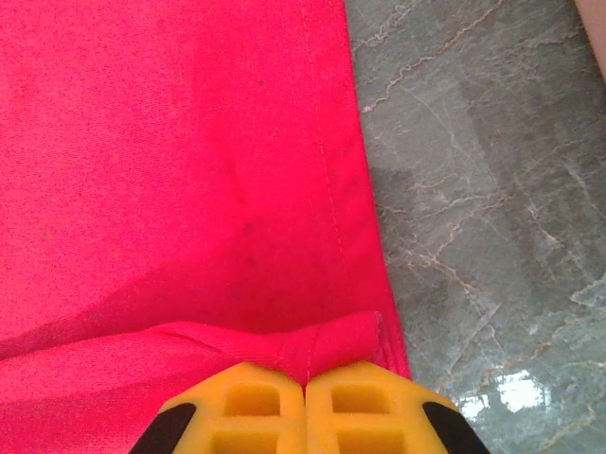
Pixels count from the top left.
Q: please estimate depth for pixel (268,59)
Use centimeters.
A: 11.7 centimeters
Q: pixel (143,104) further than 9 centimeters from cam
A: Yes
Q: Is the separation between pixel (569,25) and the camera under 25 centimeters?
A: Yes
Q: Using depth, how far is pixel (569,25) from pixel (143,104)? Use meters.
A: 0.133 meters
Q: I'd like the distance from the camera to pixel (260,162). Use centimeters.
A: 12.0 centimeters
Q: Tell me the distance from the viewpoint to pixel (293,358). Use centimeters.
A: 8.1 centimeters
